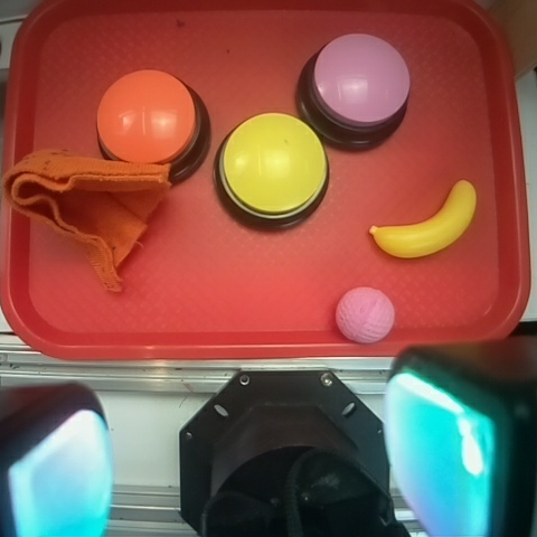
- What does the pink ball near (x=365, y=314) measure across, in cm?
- 4.1 centimeters
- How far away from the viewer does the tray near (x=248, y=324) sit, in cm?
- 29.0 centimeters
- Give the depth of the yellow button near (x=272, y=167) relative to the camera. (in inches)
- 10.1 inches
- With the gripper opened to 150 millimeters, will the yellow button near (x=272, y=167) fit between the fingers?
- Yes
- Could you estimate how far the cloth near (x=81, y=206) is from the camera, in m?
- 0.259 meters
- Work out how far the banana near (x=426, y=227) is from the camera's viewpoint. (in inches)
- 10.9 inches
